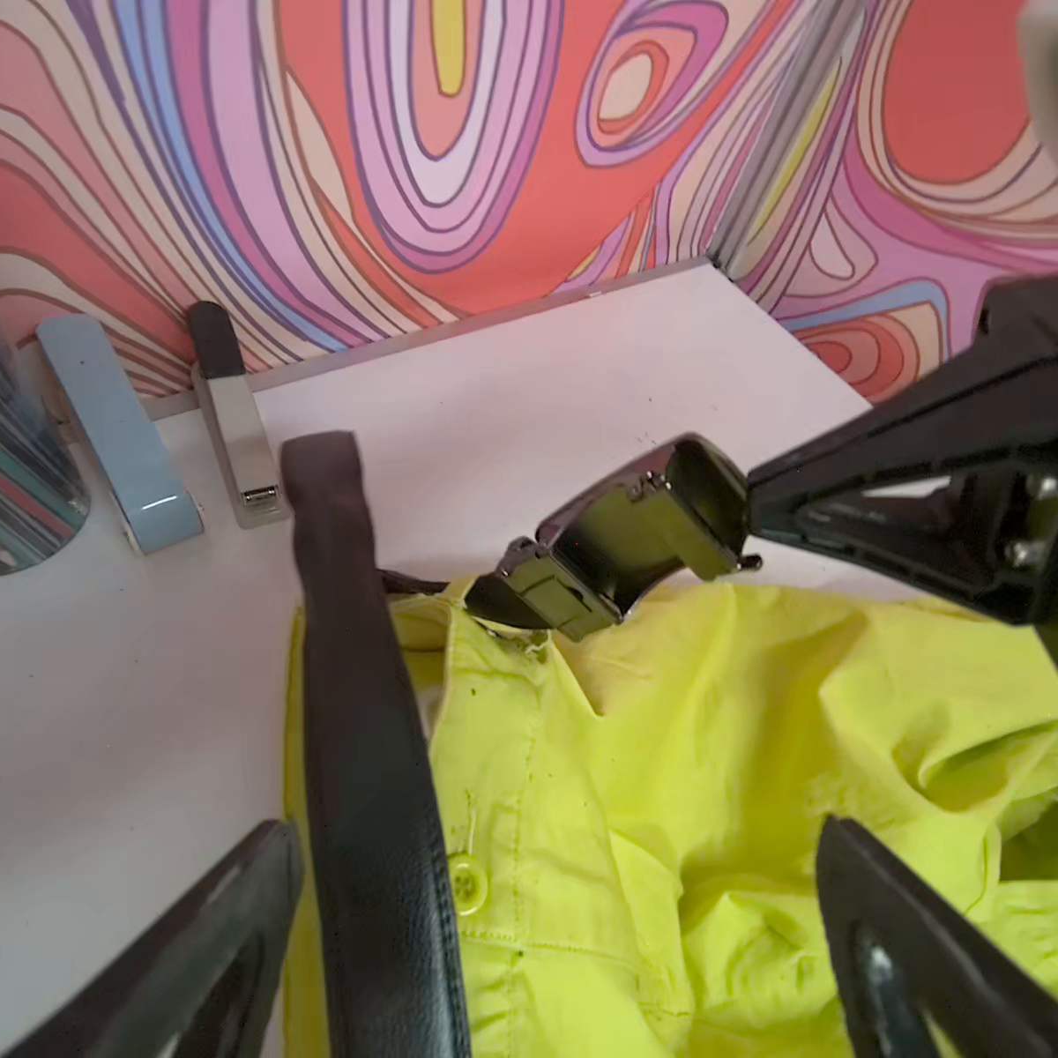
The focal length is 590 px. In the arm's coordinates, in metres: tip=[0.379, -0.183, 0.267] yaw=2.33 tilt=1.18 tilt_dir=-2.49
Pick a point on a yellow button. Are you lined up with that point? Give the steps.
Yellow button: at (471, 887)
Spot straight below the gripper: (464, 939)
Error right in the picture ≈ 0.000 m
Error up in the picture ≈ 0.012 m
Picture right, in the arm's axes = (cos(yaw), sin(yaw)) = (cos(2.33), sin(2.33)) = (-0.688, 0.725)
Picture up, in the arm's axes = (-sin(yaw), cos(yaw)) = (-0.725, -0.688)
Move = error right × picture right + error up × picture up = 0.000 × (-0.688, 0.725) + 0.012 × (-0.725, -0.688) = (-0.009, -0.008) m
Goal = tip + move = (0.379, -0.183) + (-0.009, -0.008) = (0.370, -0.191) m
Length of the move = √((-0.009)² + (-0.008)²) = 0.012 m
Lined up (within 0.02 m)? 0.012 < 0.02, so yes
